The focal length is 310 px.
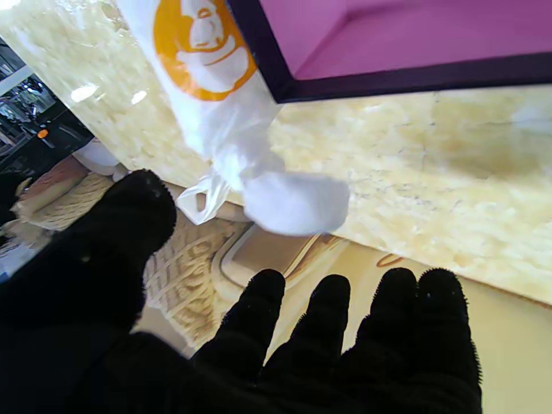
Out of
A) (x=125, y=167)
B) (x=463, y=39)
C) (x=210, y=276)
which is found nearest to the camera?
(x=463, y=39)

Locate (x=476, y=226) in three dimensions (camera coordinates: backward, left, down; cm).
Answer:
(-24.2, -15.3, 1.5)

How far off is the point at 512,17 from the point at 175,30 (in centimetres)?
12.4

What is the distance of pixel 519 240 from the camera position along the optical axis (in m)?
0.228

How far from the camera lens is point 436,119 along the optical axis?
19.5 cm

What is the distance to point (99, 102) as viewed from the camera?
1.647 ft

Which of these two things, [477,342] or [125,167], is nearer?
[477,342]

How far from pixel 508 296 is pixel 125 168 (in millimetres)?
737

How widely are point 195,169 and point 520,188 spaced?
394mm

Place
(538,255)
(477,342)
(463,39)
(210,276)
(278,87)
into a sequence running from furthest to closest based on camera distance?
1. (210,276)
2. (477,342)
3. (538,255)
4. (278,87)
5. (463,39)

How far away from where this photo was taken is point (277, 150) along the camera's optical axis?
0.318 m

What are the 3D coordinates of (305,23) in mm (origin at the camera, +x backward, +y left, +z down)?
(-156, -14, -90)

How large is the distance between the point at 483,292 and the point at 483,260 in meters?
0.057

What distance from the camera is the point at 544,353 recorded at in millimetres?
265

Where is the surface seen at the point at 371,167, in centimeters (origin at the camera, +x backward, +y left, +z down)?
(-25.9, -7.8, -3.3)

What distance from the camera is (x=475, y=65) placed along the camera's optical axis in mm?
102

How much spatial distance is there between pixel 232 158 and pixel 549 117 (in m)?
0.160

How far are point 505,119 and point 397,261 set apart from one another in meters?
0.197

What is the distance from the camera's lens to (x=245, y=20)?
5.16 inches

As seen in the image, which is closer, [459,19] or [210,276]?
[459,19]

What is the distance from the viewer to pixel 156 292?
0.436m

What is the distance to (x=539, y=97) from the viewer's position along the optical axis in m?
0.155
